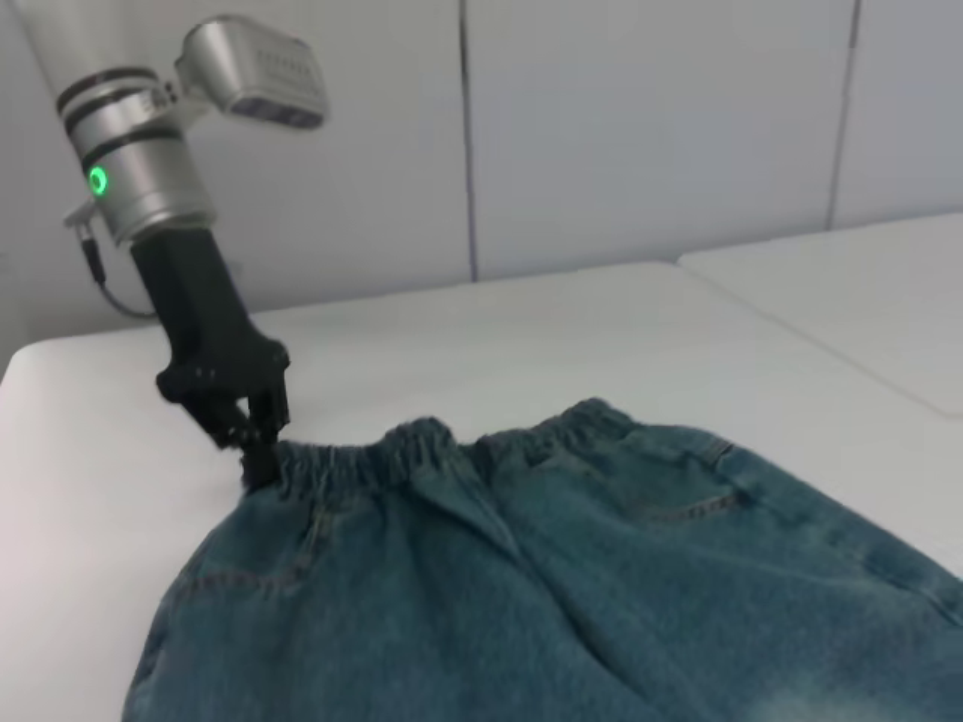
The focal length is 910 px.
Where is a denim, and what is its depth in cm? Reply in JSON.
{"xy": [593, 564], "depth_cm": 44.4}
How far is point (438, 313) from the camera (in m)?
0.795
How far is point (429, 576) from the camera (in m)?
0.450
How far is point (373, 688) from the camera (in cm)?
38.7
